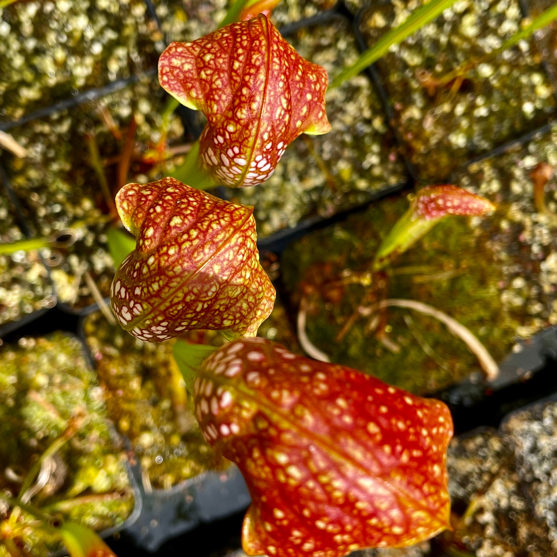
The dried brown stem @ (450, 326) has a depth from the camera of 0.18 metres.
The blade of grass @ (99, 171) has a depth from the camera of 0.18 metres.
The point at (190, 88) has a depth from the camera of 0.13 metres.
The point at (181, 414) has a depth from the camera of 0.19 metres.
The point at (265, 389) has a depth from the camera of 0.11 metres.
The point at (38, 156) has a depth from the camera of 0.18 metres.
